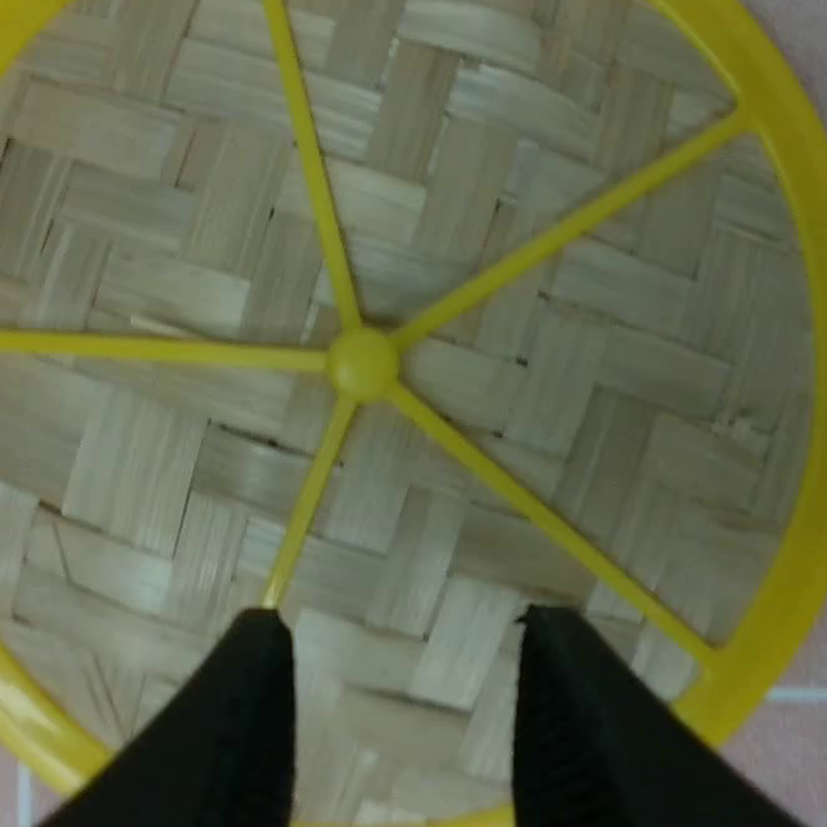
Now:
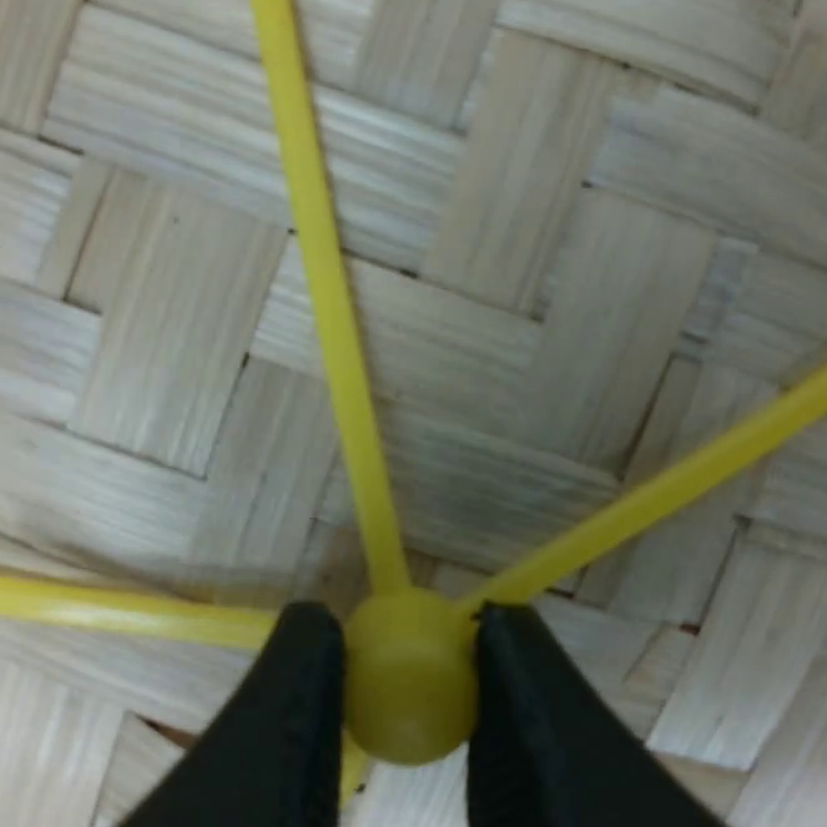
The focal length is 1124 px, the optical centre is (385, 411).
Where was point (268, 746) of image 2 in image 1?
on the gripper
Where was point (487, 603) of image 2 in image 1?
on the gripper
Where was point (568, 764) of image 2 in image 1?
on the gripper
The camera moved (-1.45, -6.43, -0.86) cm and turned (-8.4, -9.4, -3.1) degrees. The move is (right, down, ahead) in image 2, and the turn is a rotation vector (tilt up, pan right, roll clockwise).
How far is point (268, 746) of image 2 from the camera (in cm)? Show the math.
Match in image 1: it moves with the camera, so can't triangulate
Depth: about 8.6 cm
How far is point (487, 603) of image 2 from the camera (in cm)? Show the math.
Match in image 1: it moves with the camera, so can't triangulate
Depth: about 11.7 cm
